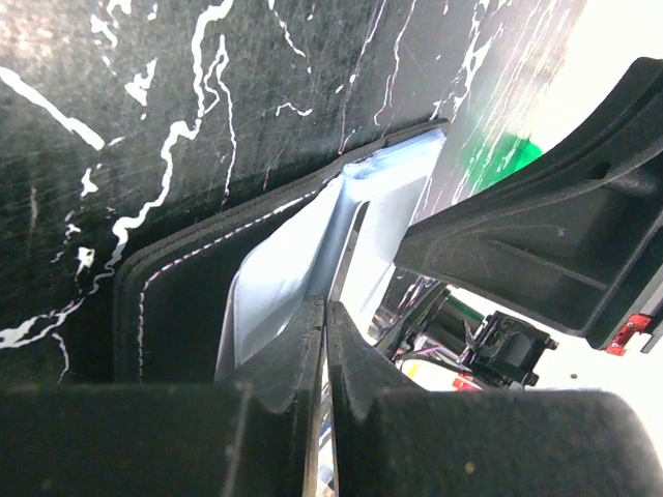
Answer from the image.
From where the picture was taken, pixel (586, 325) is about 17.5 cm away.
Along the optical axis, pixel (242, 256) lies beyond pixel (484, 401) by 6.9 cm.
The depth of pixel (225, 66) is 7.5 cm.
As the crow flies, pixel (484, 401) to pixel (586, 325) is 16.8 cm.
